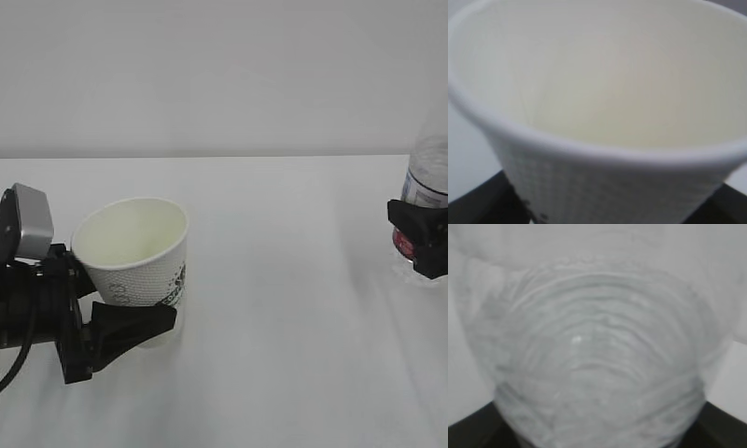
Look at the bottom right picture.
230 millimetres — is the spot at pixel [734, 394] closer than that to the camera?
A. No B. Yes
A.
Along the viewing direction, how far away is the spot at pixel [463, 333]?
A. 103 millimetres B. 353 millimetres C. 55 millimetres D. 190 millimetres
B.
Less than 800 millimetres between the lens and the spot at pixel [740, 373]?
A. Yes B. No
A.
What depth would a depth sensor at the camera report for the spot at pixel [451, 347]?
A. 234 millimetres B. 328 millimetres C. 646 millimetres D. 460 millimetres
B.
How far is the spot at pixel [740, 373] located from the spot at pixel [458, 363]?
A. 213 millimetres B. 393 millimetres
B.
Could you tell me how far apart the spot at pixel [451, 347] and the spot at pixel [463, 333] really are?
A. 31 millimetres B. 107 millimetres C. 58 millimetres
A.
